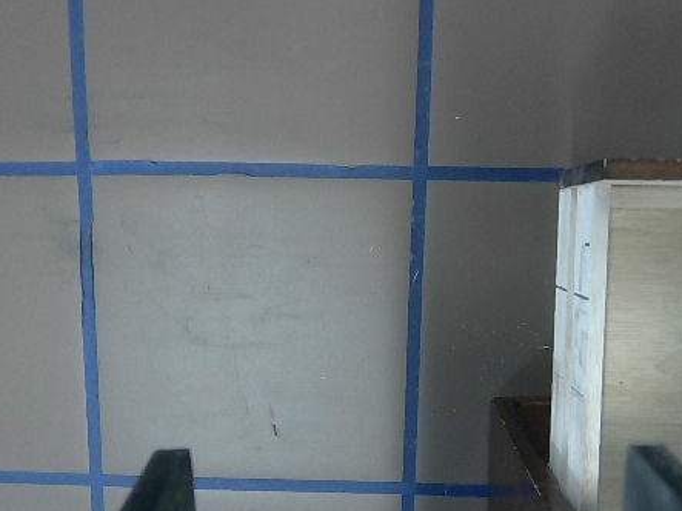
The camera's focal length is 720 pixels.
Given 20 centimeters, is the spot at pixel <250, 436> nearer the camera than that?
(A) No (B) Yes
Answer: (A)
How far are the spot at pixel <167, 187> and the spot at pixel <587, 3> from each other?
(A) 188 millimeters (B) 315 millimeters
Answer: (B)
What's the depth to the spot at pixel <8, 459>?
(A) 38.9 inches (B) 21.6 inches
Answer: (B)
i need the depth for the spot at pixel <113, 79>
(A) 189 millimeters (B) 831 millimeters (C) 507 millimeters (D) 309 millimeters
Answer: (C)
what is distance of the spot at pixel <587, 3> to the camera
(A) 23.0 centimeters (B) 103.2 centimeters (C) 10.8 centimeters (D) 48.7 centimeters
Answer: (D)
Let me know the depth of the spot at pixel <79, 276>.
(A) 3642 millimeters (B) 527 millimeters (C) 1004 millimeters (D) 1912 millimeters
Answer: (B)
